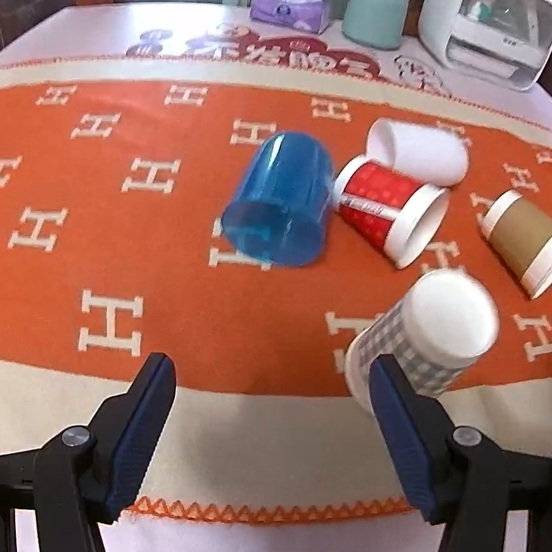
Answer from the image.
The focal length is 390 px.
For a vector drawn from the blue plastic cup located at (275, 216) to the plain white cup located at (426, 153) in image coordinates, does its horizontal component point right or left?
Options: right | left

right

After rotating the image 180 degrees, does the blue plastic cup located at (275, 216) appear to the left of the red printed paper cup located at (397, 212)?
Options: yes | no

no

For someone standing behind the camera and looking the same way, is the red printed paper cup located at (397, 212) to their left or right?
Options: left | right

right

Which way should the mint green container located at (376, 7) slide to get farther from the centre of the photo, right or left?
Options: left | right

right

